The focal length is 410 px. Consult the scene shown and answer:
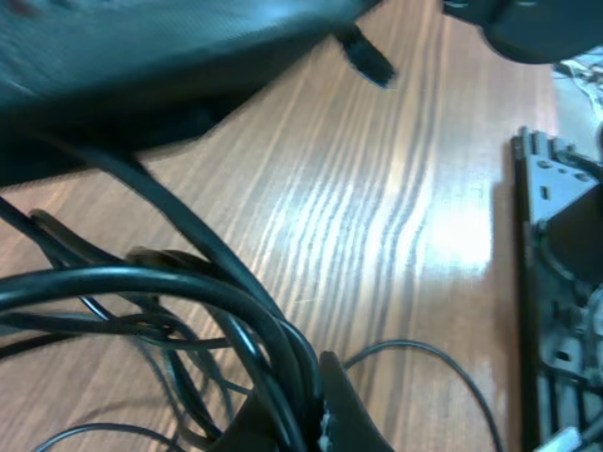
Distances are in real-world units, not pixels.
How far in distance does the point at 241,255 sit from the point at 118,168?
21.8cm

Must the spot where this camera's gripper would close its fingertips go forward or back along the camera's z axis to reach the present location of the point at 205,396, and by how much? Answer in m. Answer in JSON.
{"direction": "forward", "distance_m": 0.147}

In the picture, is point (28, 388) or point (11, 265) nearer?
point (28, 388)

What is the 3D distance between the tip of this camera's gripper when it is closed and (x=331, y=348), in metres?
0.183

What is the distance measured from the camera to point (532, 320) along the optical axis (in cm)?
28.7

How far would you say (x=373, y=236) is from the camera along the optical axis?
12.73 inches

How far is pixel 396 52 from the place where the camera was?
0.458 m

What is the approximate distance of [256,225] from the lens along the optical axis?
310 millimetres

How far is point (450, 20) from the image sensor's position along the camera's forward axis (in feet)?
1.694

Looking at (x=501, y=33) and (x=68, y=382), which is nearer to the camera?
(x=501, y=33)

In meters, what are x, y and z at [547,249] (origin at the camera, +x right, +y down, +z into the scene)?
(0.186, 0.018, 0.303)

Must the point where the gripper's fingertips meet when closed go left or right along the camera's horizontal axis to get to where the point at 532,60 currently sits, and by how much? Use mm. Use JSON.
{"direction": "right", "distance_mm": 83}

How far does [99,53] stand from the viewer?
0.050m

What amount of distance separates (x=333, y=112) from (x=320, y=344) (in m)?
0.222

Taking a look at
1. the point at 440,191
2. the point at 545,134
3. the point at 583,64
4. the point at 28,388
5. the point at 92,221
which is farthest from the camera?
the point at 583,64

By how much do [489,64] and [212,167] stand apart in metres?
0.363

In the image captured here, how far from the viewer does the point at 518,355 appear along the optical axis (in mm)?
292

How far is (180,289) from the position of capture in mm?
70

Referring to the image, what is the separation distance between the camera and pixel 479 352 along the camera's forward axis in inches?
11.34

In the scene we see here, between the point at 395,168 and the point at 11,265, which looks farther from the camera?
the point at 395,168

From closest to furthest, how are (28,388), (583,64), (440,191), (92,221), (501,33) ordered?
(501,33), (28,388), (92,221), (440,191), (583,64)

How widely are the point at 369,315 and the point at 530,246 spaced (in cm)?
14.3

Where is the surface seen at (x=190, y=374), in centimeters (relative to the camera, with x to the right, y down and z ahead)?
(-6.7, 9.0, 24.6)

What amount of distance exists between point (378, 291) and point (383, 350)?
4.3 centimetres

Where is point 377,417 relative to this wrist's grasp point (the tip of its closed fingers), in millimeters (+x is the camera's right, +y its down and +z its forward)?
(47, 87, 159)

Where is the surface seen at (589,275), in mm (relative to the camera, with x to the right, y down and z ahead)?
(207, 36, 285)

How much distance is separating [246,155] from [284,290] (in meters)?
0.124
